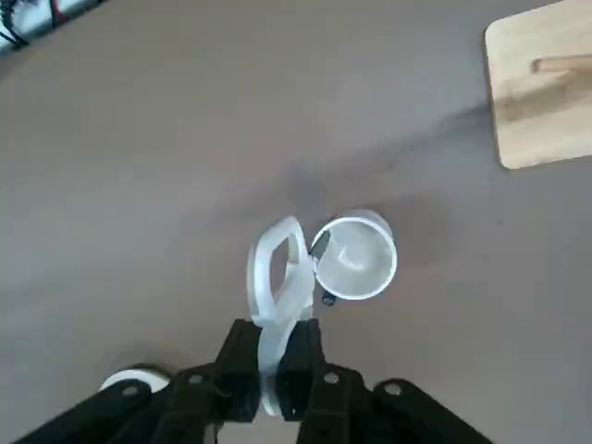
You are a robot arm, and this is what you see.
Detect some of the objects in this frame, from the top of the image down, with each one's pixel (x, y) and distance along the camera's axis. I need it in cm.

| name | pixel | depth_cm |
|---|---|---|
| wooden stick | [548, 65] | 24.9 |
| wooden board | [539, 117] | 38.6 |
| white round object | [359, 260] | 46.9 |
| white round object | [157, 381] | 59.1 |

